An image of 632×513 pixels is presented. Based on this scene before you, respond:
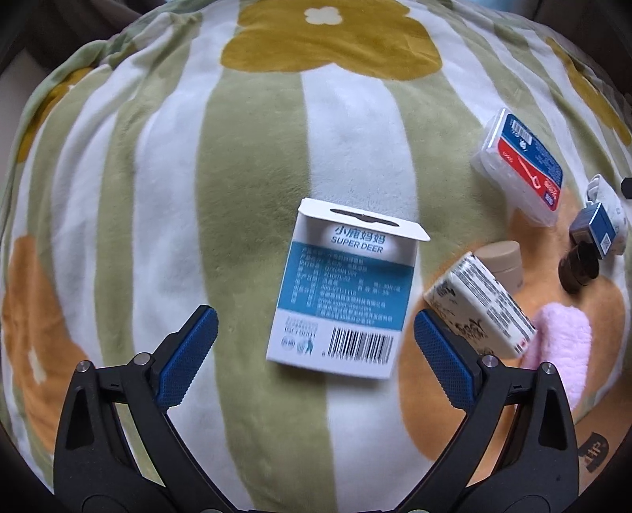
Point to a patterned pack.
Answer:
[479,306]

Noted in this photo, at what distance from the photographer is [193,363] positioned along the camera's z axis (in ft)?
0.279

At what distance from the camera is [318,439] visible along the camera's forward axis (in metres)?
0.105

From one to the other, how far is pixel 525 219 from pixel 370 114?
0.435 feet

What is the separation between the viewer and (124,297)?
0.119 meters

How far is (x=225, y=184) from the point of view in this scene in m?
0.133

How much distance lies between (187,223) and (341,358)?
109 mm

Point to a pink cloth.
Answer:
(560,347)

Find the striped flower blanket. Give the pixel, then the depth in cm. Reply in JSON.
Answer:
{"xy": [245, 157], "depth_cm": 13.7}

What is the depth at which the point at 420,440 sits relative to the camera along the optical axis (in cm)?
10.1

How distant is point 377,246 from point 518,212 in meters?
0.117

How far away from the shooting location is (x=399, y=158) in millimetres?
140

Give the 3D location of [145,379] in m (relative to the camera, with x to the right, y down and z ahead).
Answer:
(-0.056, 0.044, 0.057)

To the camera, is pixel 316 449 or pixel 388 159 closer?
pixel 316 449

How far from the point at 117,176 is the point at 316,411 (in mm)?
212

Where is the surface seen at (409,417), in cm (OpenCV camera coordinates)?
(5.3, 9.7, 10.7)

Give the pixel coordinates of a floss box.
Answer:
[518,161]

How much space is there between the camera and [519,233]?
12.8 centimetres

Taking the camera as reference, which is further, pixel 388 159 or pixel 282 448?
pixel 388 159

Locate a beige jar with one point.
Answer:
(499,260)

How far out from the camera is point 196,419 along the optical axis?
107 mm
